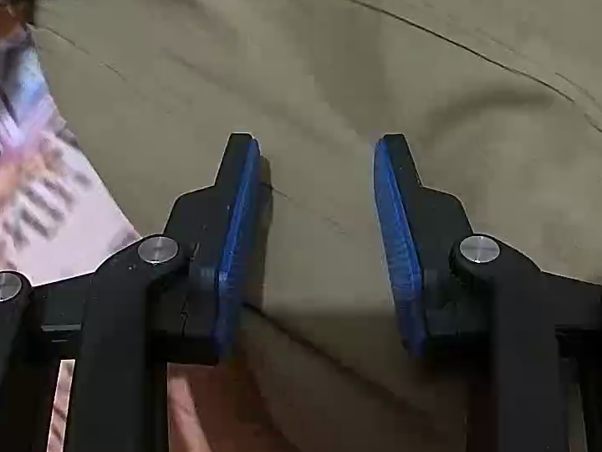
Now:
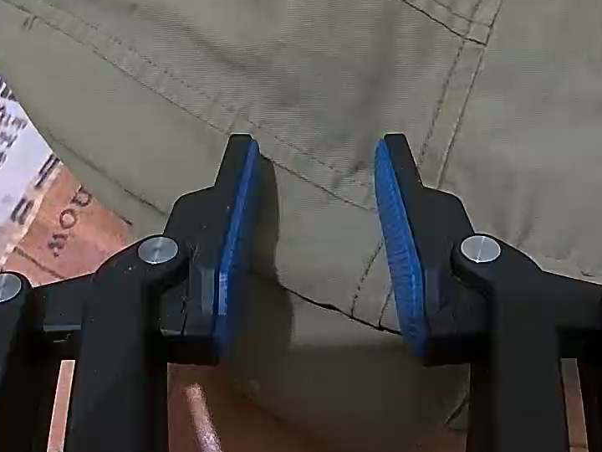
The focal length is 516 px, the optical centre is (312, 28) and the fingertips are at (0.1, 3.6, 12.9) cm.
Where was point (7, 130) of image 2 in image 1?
[65, 185]
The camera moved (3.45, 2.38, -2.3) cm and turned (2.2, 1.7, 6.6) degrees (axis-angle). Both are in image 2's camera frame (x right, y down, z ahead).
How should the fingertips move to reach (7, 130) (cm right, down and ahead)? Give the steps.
Match in image 1: (65, 185)
Lens distortion: large, but it mostly cancels out here
Without the rotation = (65, 185) rotated by (-2.2, -1.7, -6.6) degrees = (64, 239)
Disparity in y = 239 - 130 = 109 px
Pixels from centre = 239 - 28 = 211 px
Depth = (focal length * move down - pixels from centre * move ahead) / disparity = (516 * 2.38 - 211 * (-2.3)) / 109 = (1228.08 - (-485.3)) / 109 = 1713.38 / 109 = 15.7 cm
Right of the camera ≈ -10.8 cm
Down from the camera ≈ 3.6 cm
From the fingertips = (right, down, depth) - fingertips = (-10.8, 3.6, 15.7) - (0.1, 3.6, 12.9) = (-10.9, 0.0, 2.8) cm
Would the fingertips close on that exact spot? no
